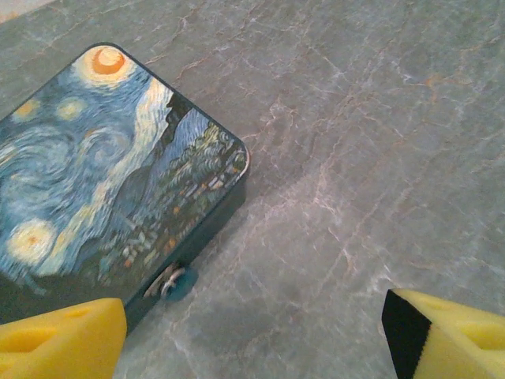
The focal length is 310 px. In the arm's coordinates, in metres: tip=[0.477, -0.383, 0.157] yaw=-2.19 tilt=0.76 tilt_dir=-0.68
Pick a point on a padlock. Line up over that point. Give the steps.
Padlock: pixel (175, 282)
Going straight down, the gripper lands at: (244, 296)
Offset right in the image ≈ -0.044 m
Offset up in the image ≈ 0.009 m
Image right, in the arm's axes = (cos(yaw), sin(yaw)) = (cos(-2.19), sin(-2.19)) = (-0.580, -0.814)
Image up, in the arm's axes = (-sin(yaw), cos(yaw)) = (0.814, -0.580)
Move = offset right × image right + offset up × image up = -0.044 × (-0.580, -0.814) + 0.009 × (0.814, -0.580) = (0.033, 0.031) m
Goal = tip + move = (0.477, -0.383) + (0.033, 0.031) = (0.510, -0.352) m
Distance to move = √(0.033² + 0.031²) = 0.045 m
Lined up to begin with (within 0.02 m)? 0.045 ≥ 0.02, so no
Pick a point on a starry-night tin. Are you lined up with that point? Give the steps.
Starry-night tin: pixel (102, 174)
Going straight down, the gripper lands at: (244, 296)
Offset right in the image ≈ -0.079 m
Offset up in the image ≈ 0.064 m
Image right, in the arm's axes = (cos(yaw), sin(yaw)) = (cos(-2.19), sin(-2.19)) = (-0.580, -0.814)
Image up, in the arm's axes = (-sin(yaw), cos(yaw)) = (0.814, -0.580)
Move = offset right × image right + offset up × image up = -0.079 × (-0.580, -0.814) + 0.064 × (0.814, -0.580) = (0.098, 0.027) m
Goal = tip + move = (0.477, -0.383) + (0.098, 0.027) = (0.575, -0.356) m
Distance to move = √(0.098² + 0.027²) = 0.102 m
Lined up (within 0.02 m)? 0.102 ≥ 0.02, so no
